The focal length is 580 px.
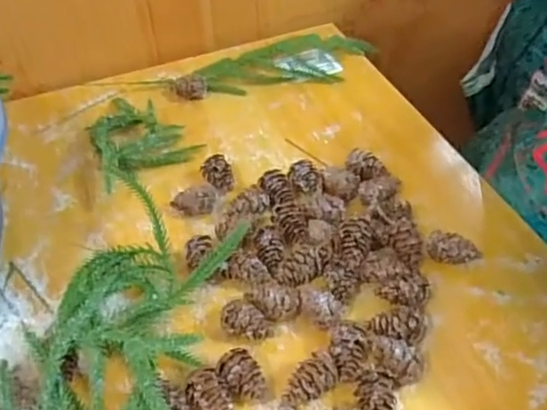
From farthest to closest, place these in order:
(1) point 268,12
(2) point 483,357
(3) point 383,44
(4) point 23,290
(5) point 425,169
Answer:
(3) point 383,44, (1) point 268,12, (5) point 425,169, (4) point 23,290, (2) point 483,357

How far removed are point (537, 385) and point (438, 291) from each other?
0.081 m

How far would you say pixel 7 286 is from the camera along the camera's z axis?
0.414m

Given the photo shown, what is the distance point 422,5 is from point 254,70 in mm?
266

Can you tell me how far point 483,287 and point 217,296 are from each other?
0.181 m

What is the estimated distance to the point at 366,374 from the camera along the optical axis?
13.37 inches

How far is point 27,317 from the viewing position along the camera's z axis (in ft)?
1.293

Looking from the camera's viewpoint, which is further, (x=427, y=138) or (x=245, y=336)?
(x=427, y=138)

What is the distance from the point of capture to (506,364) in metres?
0.354

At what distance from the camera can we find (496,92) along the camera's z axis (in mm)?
758

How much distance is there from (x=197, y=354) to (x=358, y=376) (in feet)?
0.332

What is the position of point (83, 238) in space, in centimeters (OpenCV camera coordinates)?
(-14.5, 2.6, 44.3)

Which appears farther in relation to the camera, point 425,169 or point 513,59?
point 513,59

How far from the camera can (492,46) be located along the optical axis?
764mm

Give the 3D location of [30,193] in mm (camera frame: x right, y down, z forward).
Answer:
(-204, -10, 486)

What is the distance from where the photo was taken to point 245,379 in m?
0.337

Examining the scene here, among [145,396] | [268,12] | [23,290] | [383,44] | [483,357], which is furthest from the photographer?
[383,44]

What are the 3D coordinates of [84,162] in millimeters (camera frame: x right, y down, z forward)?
(-164, -37, 504)

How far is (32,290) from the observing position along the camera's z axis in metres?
0.411

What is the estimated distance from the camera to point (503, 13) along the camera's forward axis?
29.88 inches

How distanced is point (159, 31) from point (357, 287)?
36.3 centimetres

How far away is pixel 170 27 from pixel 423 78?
0.346 m

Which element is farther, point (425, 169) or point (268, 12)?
point (268, 12)
